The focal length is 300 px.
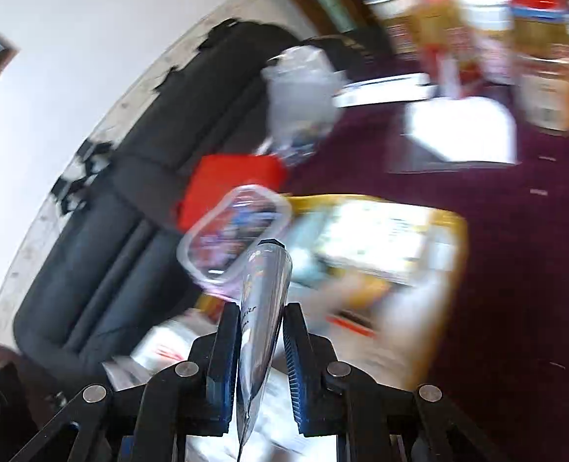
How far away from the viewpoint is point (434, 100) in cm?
29.7

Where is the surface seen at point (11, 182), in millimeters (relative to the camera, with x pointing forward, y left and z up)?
(849, 1107, 213)

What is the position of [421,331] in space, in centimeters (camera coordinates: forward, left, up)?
(15.8, -8.1, -5.8)

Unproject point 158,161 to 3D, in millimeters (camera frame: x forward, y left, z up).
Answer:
(1044, 467, 266)

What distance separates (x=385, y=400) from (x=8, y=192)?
1407 millimetres

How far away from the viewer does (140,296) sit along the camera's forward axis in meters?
0.99

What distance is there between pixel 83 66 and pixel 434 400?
1.43 metres

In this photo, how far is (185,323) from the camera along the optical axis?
0.20 metres

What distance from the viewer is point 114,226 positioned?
3.188 ft

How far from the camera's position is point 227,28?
1135mm

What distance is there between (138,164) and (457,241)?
1.10m

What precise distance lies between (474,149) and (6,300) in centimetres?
161.9

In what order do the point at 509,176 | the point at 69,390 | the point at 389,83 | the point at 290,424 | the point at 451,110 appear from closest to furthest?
the point at 290,424 → the point at 509,176 → the point at 451,110 → the point at 389,83 → the point at 69,390

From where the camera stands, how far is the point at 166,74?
1161mm

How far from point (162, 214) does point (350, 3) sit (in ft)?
3.98

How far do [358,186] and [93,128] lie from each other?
119.9 centimetres

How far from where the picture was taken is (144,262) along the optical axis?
3.254 feet

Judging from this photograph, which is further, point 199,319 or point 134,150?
point 134,150

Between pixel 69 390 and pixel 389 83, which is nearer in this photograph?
pixel 389 83

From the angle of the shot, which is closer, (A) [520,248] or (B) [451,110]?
(A) [520,248]

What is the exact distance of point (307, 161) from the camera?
374 mm

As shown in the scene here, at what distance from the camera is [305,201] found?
26.8cm

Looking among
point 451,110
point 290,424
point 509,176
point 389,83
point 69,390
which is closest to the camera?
point 290,424
